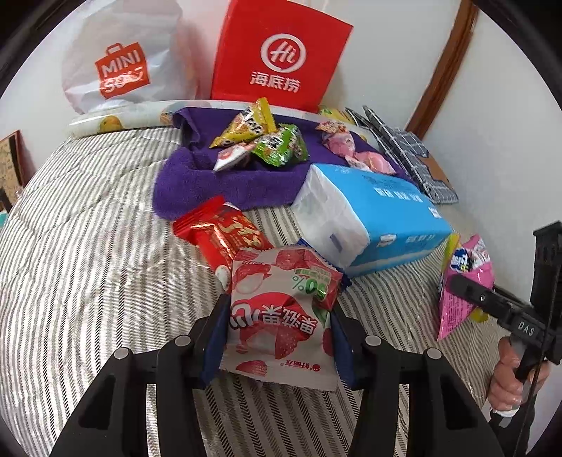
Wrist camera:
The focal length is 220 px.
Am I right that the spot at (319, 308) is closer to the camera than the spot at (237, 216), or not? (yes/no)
yes
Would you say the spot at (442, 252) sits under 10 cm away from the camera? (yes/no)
no
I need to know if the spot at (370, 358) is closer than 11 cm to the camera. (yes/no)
yes
